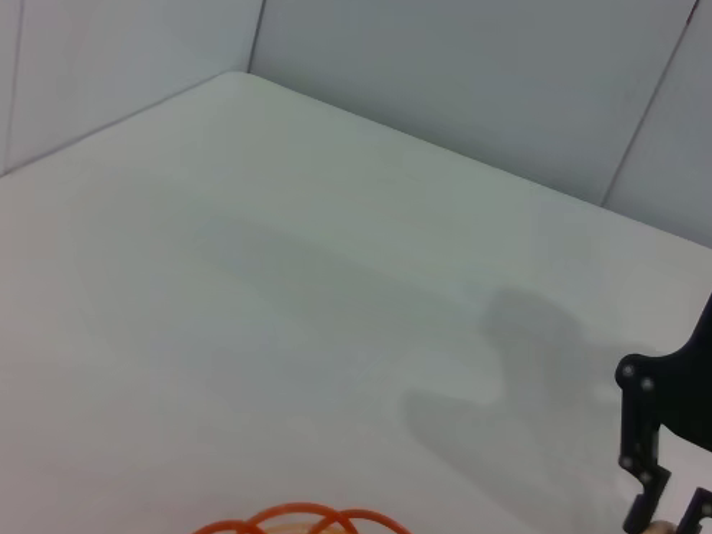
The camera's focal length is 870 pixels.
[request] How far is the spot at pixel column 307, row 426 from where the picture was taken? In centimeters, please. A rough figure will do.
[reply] 46
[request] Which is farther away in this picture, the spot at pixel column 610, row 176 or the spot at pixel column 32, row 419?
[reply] spot at pixel column 610, row 176
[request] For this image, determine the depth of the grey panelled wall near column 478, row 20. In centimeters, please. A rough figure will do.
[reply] 84
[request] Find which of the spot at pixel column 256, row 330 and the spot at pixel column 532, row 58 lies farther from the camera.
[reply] spot at pixel column 532, row 58
